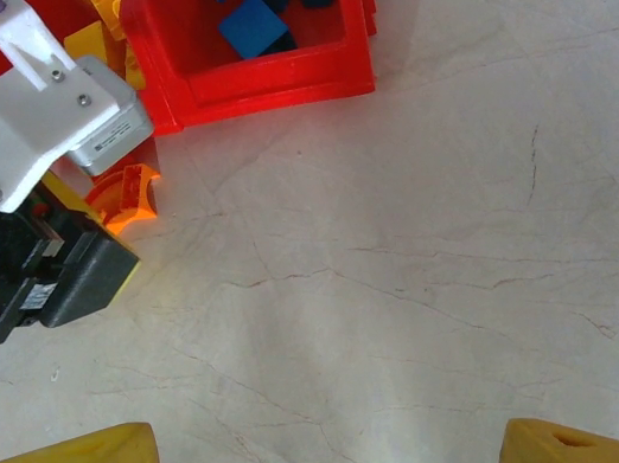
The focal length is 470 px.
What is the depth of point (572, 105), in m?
0.25
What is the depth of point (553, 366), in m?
0.23
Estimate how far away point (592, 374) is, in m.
0.22
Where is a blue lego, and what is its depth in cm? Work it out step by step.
Location: (253, 30)
Opposite edges: (238, 53), (278, 17)
Size in pixels = sqrt((278 - 238)^2 + (53 - 17)^2) = 54 px
True size ≈ 3.1 cm
Depth = focal length * true size / size in pixels = 470 * 3.1 / 54 = 27.0 cm
